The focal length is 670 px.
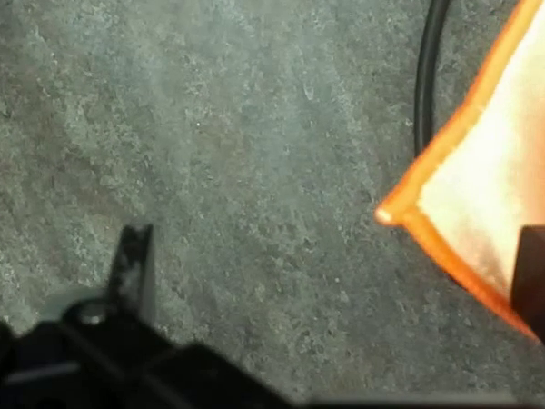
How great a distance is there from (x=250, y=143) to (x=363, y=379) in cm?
50.0

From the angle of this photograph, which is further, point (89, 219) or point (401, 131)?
point (89, 219)

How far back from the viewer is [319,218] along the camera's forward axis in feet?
4.067

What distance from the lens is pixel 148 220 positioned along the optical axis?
4.296 feet

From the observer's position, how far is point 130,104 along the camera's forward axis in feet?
4.094

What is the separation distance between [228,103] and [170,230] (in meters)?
0.283

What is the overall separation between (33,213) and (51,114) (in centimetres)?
22.0

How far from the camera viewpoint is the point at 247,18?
3.796ft

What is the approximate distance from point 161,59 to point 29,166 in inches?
14.63

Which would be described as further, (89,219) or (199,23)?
(89,219)

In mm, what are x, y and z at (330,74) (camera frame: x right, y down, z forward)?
(98, -227, 1160)

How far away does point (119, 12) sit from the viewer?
1.198m

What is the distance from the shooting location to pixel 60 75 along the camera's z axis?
1.257 meters

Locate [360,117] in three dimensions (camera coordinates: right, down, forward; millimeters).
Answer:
(150, -152, 1172)

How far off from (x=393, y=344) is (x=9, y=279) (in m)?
0.812

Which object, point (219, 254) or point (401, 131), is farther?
point (219, 254)

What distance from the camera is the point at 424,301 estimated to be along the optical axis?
4.096 ft

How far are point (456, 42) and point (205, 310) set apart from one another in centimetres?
68.3

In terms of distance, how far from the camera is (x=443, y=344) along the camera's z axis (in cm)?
126.3

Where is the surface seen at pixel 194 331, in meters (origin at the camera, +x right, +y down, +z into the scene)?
(-0.159, 0.257, 1.361)

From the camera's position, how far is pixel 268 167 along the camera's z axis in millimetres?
1230
